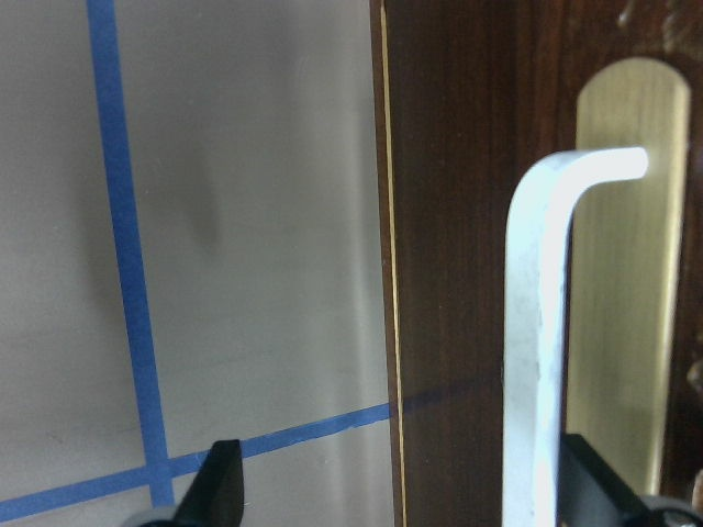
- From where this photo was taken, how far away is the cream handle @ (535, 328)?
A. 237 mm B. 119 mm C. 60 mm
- B
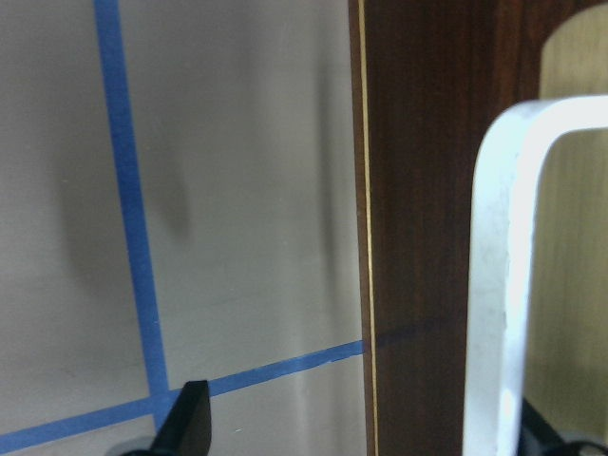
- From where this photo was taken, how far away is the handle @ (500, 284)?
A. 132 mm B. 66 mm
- A
